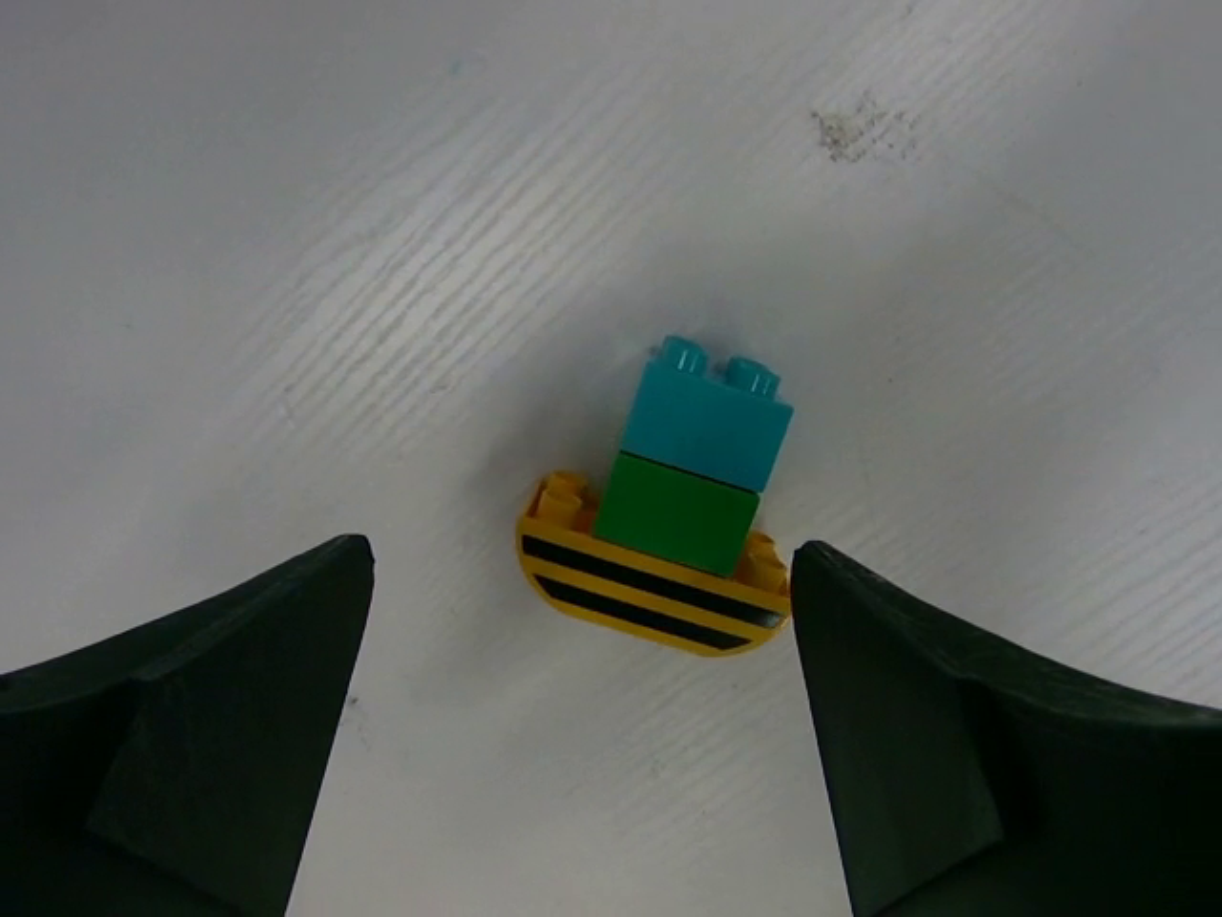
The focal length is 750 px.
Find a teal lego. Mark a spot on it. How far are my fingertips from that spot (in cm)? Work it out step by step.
Where the fingertips would meet: at (575, 555), depth ≈ 14.9 cm
Teal lego: at (711, 425), depth ≈ 15.2 cm
Ahead = object depth - fingertip depth = 15.2 - 14.9 = 0.3 cm
Right of the fingertips ≈ 2.7 cm
Down from the fingertips ≈ -2.6 cm
Total distance = √(ahead² + right² + down²) = √(0.3² + 2.7² + (-2.6)²) = 3.8 cm
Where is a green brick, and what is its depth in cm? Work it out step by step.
Pixel: (680, 516)
Edge pixels: (605, 493), (746, 537)
Apparent size = √((746 - 605)² + (537 - 493)²) = 148 px
Real size ≈ 3.1 cm
Depth = focal length · real size / apparent size = 750 · 3.1 / 148 = 15.7 cm
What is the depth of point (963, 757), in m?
0.077
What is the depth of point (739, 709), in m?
0.203
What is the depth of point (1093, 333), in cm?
17.2
